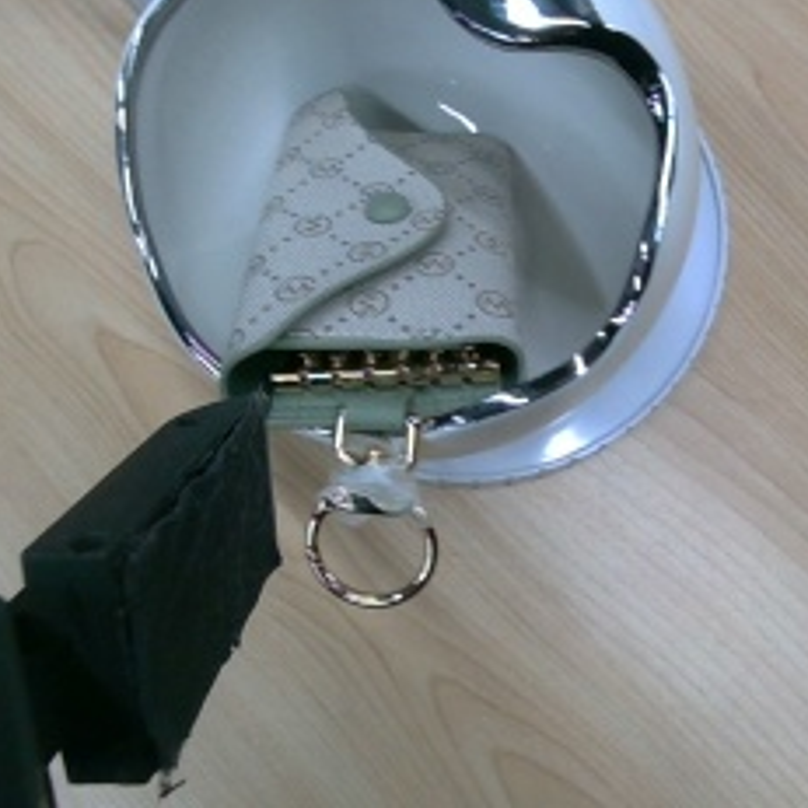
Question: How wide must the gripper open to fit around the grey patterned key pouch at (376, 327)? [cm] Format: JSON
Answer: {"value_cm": 6.4}

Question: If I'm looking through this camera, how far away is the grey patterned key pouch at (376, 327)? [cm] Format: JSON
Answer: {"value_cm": 16.0}

